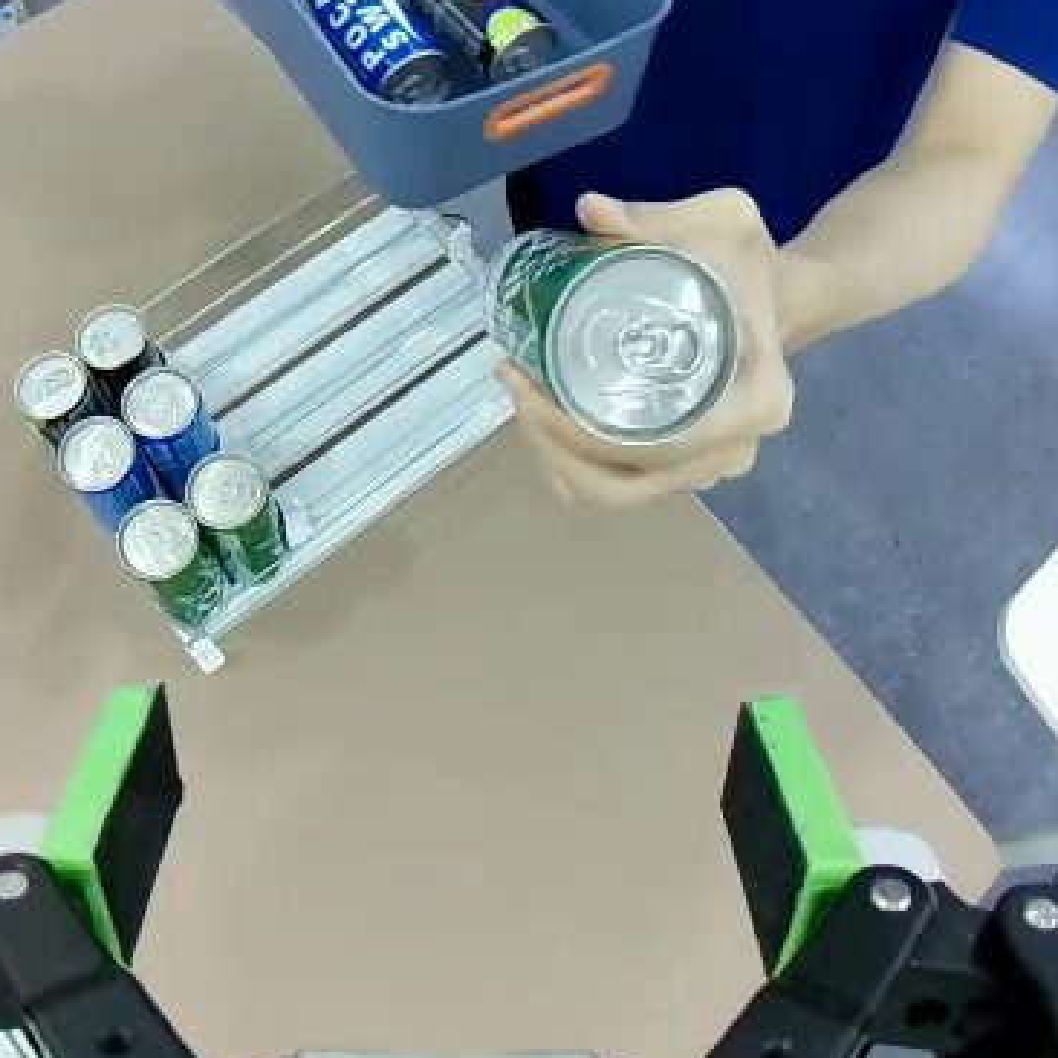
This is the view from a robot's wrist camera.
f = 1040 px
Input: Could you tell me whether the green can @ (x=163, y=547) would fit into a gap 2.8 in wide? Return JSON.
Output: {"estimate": true}
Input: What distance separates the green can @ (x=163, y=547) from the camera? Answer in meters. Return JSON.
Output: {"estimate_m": 0.622}
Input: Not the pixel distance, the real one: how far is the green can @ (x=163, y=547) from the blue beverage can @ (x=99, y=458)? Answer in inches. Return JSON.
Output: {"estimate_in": 3.0}
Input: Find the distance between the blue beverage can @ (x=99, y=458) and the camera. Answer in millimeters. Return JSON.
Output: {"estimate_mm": 643}
